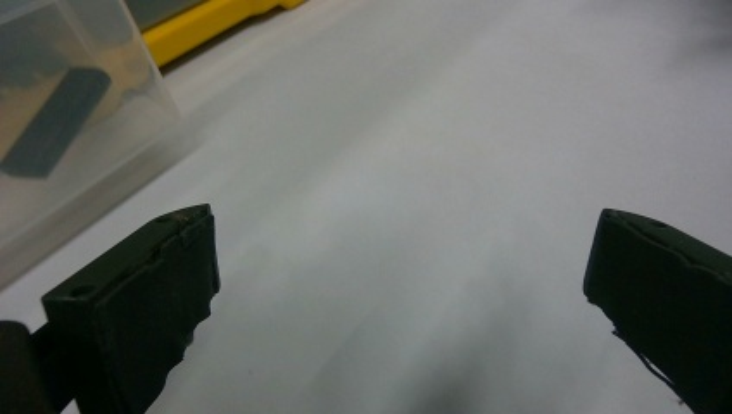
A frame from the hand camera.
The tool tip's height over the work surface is 42 mm.
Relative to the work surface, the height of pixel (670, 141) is 0 mm.
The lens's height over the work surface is 139 mm.
